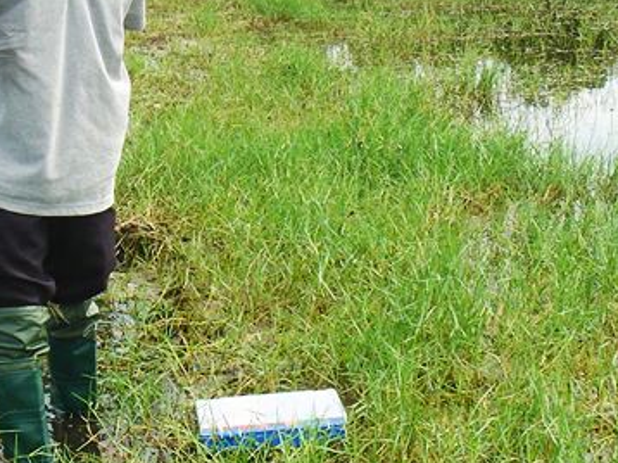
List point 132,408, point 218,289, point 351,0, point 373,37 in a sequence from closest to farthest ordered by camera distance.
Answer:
1. point 132,408
2. point 218,289
3. point 373,37
4. point 351,0

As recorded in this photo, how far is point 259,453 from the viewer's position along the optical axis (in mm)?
2653

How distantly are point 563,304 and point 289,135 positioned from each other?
6.65ft

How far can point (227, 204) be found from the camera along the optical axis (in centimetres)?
433

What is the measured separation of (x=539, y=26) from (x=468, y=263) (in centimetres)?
556

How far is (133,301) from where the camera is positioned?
12.3 ft

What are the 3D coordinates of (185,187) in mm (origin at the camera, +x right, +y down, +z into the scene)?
(-518, -185, 4579)

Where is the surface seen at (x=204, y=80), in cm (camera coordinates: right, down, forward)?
(-64, -93, 675)

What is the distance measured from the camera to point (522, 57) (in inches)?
307

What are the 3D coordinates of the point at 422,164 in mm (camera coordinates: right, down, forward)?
(475, -281, 4750)

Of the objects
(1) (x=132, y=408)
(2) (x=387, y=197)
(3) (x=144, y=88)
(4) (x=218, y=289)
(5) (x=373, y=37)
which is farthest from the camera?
(5) (x=373, y=37)

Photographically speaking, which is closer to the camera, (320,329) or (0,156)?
(0,156)

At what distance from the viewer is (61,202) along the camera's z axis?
8.34ft

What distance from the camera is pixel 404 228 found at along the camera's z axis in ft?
13.1

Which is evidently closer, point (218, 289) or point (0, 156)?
point (0, 156)

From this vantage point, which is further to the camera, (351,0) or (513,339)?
(351,0)

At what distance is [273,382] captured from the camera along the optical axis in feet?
10.2

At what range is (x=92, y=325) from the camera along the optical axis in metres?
2.87

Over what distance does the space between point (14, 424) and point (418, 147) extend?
2783 millimetres

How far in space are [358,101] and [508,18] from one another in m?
4.02

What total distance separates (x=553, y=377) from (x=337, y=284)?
88cm

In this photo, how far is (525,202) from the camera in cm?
457

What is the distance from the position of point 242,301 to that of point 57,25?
139 cm
